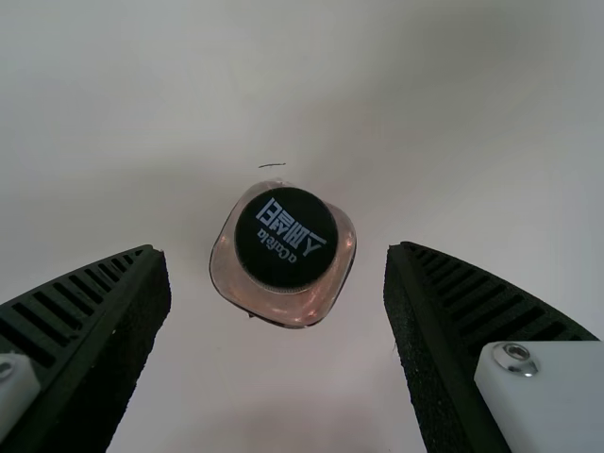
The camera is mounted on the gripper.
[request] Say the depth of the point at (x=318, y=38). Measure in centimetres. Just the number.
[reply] 34.6
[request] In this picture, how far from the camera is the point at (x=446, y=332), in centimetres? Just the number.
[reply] 8.1
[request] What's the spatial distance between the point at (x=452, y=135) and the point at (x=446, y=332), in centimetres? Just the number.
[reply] 29.4
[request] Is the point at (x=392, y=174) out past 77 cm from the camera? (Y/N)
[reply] N
